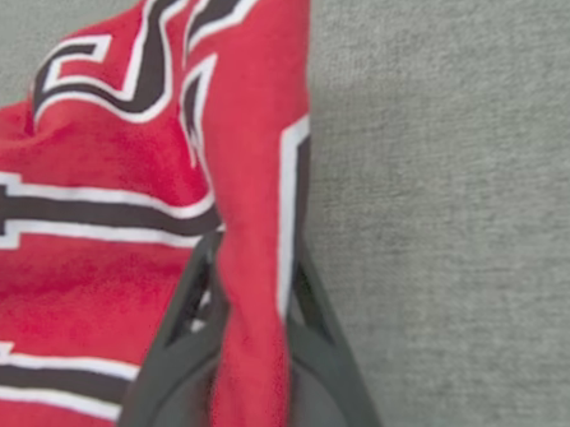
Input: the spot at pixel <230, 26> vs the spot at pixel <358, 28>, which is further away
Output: Measured from the camera, the farther of the spot at pixel <230, 26> and the spot at pixel <358, 28> is the spot at pixel <358, 28>.
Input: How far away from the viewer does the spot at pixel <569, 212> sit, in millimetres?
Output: In this image, the depth of the spot at pixel <569, 212> is roughly 114 millimetres.
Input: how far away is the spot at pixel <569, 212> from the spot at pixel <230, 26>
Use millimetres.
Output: Going straight from the spot at pixel <230, 26> to the spot at pixel <569, 212> covers 68 millimetres.
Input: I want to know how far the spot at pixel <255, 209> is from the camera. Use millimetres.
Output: Relative to the camera, the spot at pixel <255, 209> sits at a depth of 84 millimetres.
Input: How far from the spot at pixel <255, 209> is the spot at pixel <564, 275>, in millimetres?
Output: The estimated distance from the spot at pixel <255, 209> to the spot at pixel <564, 275> is 57 millimetres.
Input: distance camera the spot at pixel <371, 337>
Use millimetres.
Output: In this image, the depth of the spot at pixel <371, 337> is roughly 113 millimetres.
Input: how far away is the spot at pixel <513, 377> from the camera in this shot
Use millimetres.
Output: The distance between the lens and the spot at pixel <513, 377> is 102 millimetres.
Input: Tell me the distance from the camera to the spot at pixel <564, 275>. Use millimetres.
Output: The distance from the camera to the spot at pixel <564, 275> is 109 millimetres.
